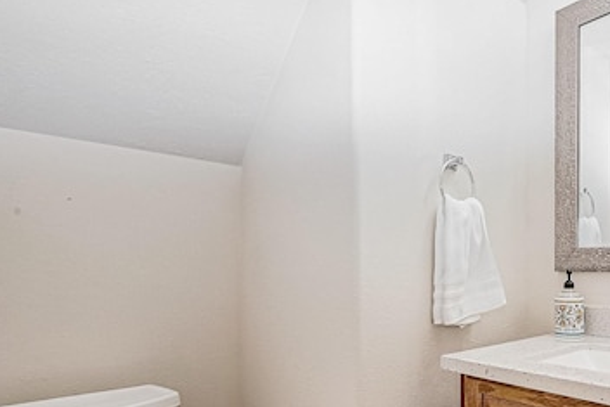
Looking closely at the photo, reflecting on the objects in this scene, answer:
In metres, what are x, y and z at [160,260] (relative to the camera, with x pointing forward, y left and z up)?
(1.67, 0.45, -0.19)

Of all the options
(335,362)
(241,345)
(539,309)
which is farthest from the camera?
(241,345)

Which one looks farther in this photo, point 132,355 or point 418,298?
point 132,355

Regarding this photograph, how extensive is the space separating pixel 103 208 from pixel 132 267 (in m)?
0.20

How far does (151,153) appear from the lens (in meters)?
1.68

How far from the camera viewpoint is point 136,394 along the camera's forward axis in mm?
1435

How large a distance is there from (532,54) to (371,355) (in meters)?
1.13

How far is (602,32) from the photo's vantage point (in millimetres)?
1324

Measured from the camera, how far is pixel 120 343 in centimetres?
159

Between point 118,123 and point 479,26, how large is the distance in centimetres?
113

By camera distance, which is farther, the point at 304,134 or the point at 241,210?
the point at 241,210

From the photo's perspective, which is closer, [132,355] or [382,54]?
[382,54]

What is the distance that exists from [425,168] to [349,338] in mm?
495

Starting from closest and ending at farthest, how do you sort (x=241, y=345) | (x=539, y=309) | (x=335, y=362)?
(x=335, y=362), (x=539, y=309), (x=241, y=345)

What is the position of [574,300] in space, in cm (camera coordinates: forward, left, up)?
(125, -78, -28)

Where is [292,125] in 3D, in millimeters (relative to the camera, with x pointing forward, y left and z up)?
(1463, 25, 226)

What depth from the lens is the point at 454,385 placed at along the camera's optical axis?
4.22 feet

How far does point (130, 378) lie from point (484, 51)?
150cm

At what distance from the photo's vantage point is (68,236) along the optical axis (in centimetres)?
155

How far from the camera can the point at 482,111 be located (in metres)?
1.43

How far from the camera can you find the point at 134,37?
1405mm

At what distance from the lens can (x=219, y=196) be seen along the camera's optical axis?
178 cm

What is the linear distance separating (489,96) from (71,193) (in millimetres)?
1295
